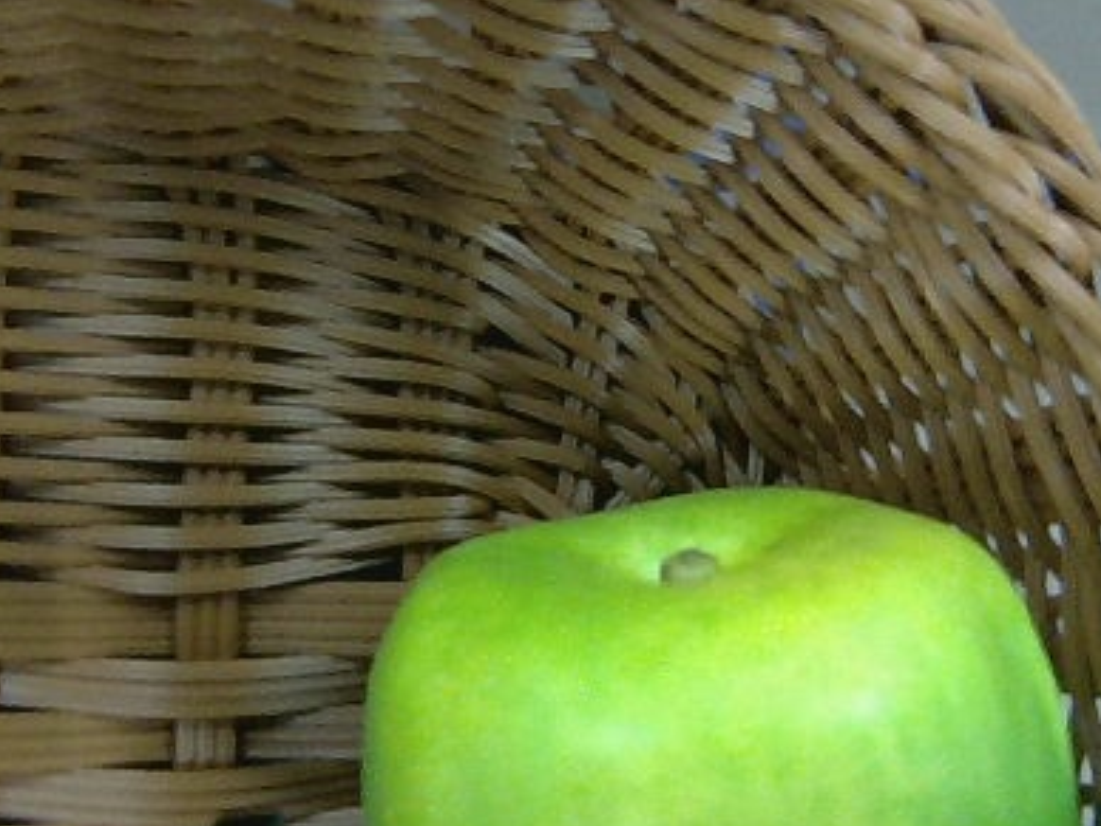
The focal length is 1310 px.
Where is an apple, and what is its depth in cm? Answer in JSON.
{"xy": [722, 773], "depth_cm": 12.8}
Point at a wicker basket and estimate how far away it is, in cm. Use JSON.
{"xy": [279, 134], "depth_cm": 18.6}
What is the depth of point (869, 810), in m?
0.129
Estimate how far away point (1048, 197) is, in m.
0.151
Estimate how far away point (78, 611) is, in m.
0.185
